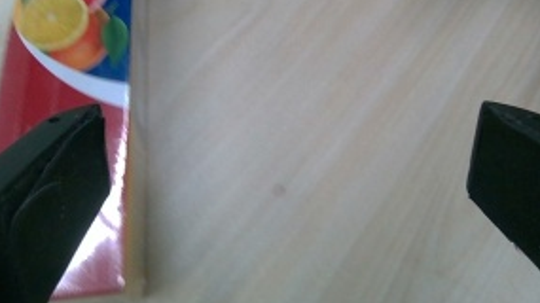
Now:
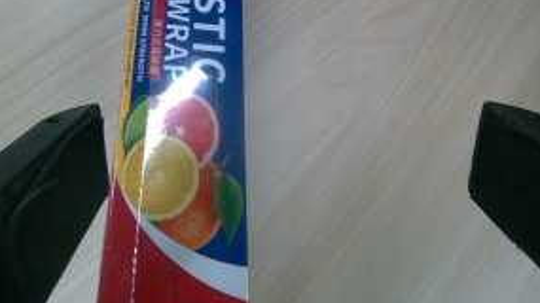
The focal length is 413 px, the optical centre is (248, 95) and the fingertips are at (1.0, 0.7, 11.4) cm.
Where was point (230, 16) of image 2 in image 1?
out of view
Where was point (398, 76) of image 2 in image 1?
out of view
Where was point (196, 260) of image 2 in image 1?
[81, 78]
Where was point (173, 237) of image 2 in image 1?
[62, 63]
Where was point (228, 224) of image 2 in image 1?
[112, 53]
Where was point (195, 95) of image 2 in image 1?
out of view
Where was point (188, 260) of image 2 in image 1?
[77, 80]
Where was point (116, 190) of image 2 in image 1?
[13, 32]
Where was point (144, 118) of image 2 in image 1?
out of view
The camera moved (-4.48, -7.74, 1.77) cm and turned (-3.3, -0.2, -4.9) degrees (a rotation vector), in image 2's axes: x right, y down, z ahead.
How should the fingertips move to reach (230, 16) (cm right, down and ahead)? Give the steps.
In image 1: out of view, so can't triangulate
Depth ≈ 18.3 cm
Right of the camera = (x − centre x) × depth / focal length = (230 − 248) × 18.3 / 413 = -0.8 cm
Down from the camera = (y − centre y) × depth / focal length = (16 − 95) × 18.3 / 413 = -3.5 cm
Offset = (right, down, depth) − fingertips = (-0.8, -3.5, 18.3) − (1.0, 0.7, 11.4) = (-1.8, -4.2, 6.9) cm
Between the fingers? no
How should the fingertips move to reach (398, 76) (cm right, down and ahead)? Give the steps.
In image 1: out of view, so can't triangulate
Depth ≈ 24.4 cm
Right of the camera = (x − centre x) × depth / focal length = (398 − 248) × 24.4 / 413 = 8.9 cm
Down from the camera = (y − centre y) × depth / focal length = (76 − 95) × 24.4 / 413 = -1.1 cm
Offset = (right, down, depth) − fingertips = (8.9, -1.1, 24.4) − (1.0, 0.7, 11.4) = (7.9, -1.8, 13.0) cm
Between the fingers? no
